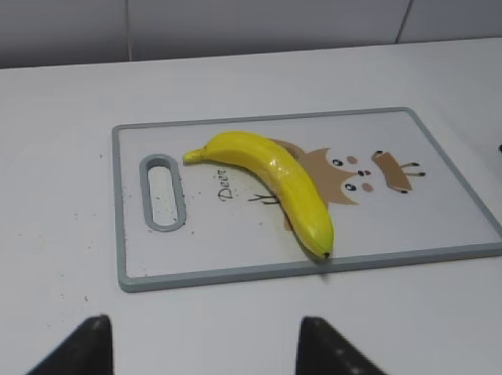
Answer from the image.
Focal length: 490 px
To get to the grey-rimmed white plastic cutting board located at (391,222), must the banana move right or left in the picture?
right
The direction from the banana to the grey-rimmed white plastic cutting board located at (391,222) in the image: down or up?
down
